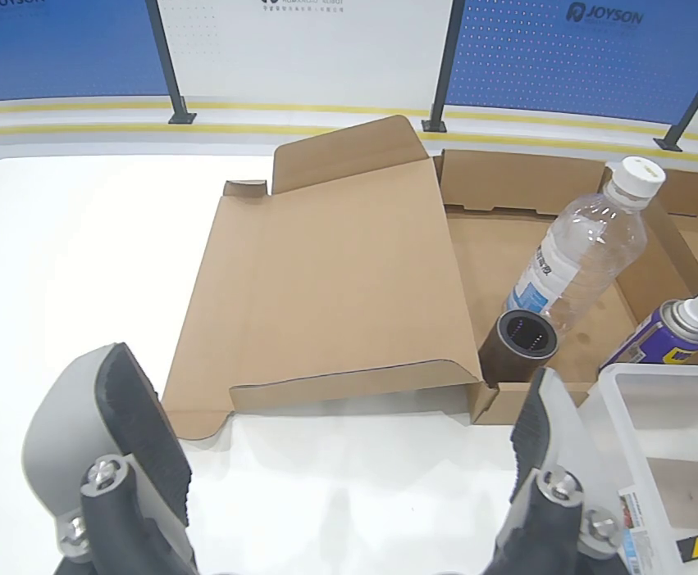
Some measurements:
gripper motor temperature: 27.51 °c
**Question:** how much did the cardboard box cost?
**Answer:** i can't tell the box's price from a photo.

**Question:** Say the depth of the surface at [390, 89]. No need to be exact.
**Answer:** 238 centimetres

**Question:** Is the distance from the camera to the blue spray can @ [662, 330] greater than the distance to the surface at [148, 415]?
**Answer:** yes

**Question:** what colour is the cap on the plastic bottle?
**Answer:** it's white

**Question:** Distance to the black cylinder @ [519, 347] exceeds distance to the surface at [644, 496] by how much? No need to be exact.
**Answer:** 9 centimetres

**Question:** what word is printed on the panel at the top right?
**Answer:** joyson

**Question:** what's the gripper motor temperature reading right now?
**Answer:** 27.51 °c

